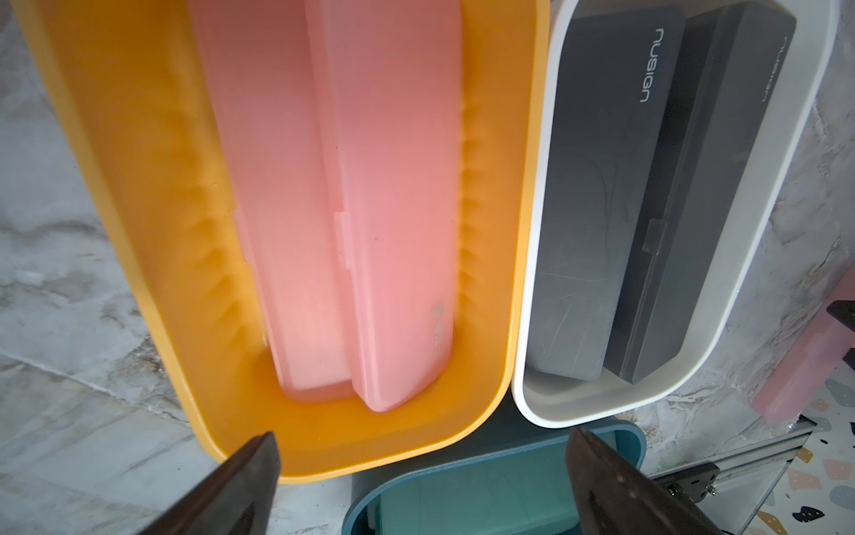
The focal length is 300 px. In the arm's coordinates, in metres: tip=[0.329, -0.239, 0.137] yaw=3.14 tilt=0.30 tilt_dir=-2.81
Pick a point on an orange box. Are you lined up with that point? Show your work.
Orange box: pixel (139, 186)
Going straight down, the gripper lands at: (381, 319)
Offset right in the picture ≈ -0.092 m
Offset up in the picture ≈ 0.071 m
Picture right, in the arm's axes = (cos(yaw), sin(yaw)) = (cos(3.14), sin(3.14)) = (-1.000, 0.002)
Picture up, in the arm's axes = (-sin(yaw), cos(yaw)) = (-0.002, -1.000)
Move = offset right * picture right + offset up * picture up = -0.092 * (-1.000, 0.002) + 0.071 * (-0.002, -1.000) = (0.092, -0.071) m
Goal = tip + move = (0.329, -0.239) + (0.092, -0.071) = (0.421, -0.310) m
Length of the move = sqrt(0.092^2 + (-0.071)^2) = 0.116 m
Lined up (within 0.02 m)? 0.116 >= 0.02, so no
